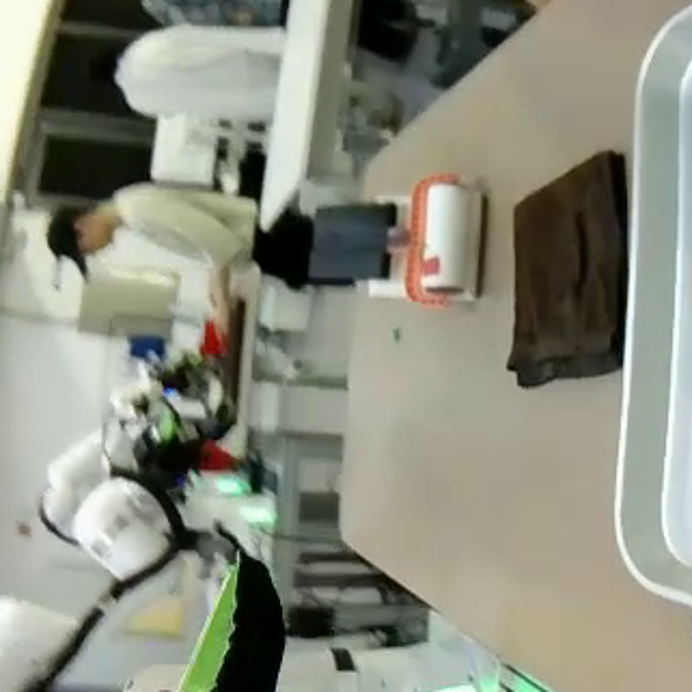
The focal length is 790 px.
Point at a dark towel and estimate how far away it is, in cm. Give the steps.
Position in the image: (572, 223)
Edge pixels: (564, 377), (573, 168)
Span in the image = √((573 − 564)² + (377 − 168)²) = 209 px
True span ≈ 16.6 cm
Depth = focal length × true span ÷ span in the image = 790 × 16.6 ÷ 209 = 62.7 cm
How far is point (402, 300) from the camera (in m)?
1.014
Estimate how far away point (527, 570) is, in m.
0.637
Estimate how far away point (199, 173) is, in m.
4.589
